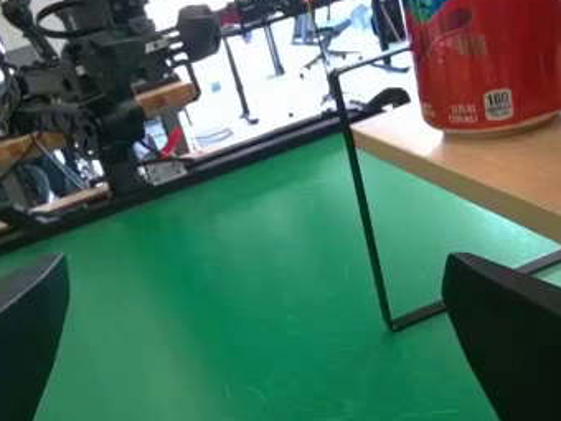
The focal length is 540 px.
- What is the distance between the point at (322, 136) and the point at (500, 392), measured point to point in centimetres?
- around 73.1cm
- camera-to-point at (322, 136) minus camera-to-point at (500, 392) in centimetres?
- around 71.6cm
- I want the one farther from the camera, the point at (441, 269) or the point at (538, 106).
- the point at (441, 269)
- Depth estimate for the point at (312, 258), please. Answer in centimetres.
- around 50.3cm
